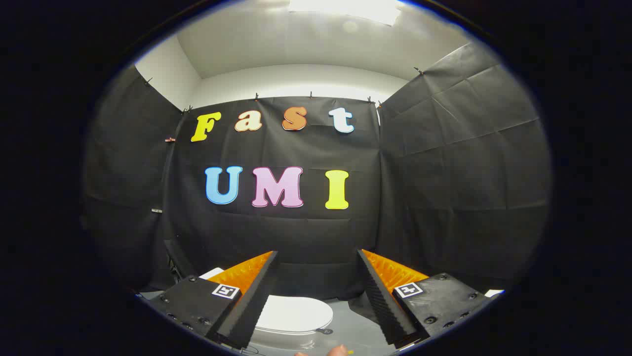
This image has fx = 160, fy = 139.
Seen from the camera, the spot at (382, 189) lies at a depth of 1174 mm.
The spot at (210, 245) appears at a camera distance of 966 mm.
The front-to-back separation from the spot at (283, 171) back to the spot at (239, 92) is 448 mm.
